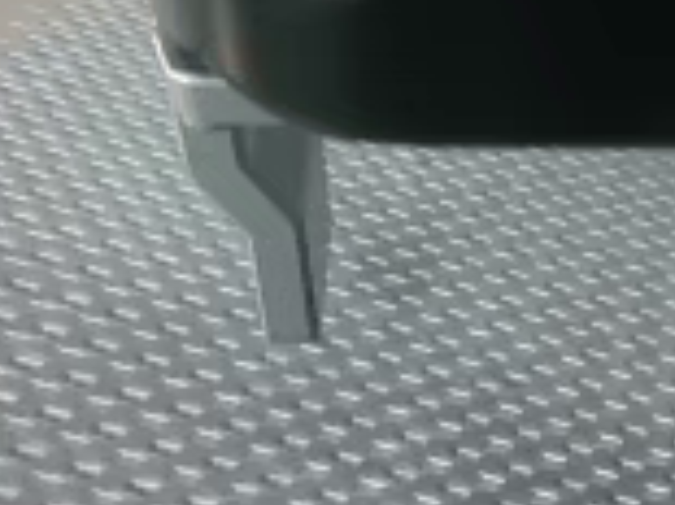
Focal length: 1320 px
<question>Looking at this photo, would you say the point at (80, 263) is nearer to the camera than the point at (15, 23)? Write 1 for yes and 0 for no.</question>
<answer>1</answer>
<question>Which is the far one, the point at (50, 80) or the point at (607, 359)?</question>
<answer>The point at (50, 80) is the farther one.</answer>
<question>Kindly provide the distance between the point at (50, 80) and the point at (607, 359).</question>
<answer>~298 millimeters</answer>
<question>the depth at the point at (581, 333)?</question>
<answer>550 millimeters.</answer>
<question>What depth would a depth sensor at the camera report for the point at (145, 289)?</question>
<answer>531 millimeters.</answer>
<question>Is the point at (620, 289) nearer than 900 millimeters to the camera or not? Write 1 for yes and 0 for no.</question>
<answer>1</answer>
